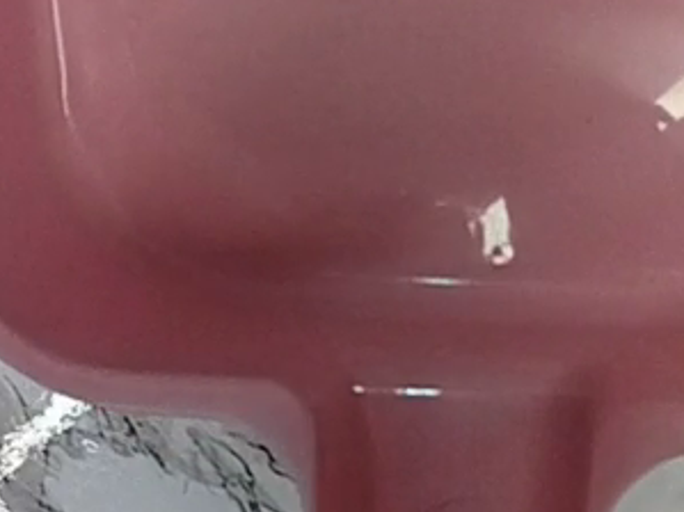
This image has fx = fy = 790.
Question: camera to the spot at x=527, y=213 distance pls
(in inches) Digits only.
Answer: 4

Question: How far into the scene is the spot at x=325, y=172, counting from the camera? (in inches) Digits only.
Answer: 4

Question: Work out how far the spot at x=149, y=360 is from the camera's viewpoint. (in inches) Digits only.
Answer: 3

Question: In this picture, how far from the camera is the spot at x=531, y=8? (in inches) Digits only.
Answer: 4

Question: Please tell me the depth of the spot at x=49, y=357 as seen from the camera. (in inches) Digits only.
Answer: 3

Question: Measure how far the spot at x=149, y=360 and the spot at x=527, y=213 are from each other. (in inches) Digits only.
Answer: 2

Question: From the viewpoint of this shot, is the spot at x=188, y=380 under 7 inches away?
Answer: yes

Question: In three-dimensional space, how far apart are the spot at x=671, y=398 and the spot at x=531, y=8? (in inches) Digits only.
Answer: 2

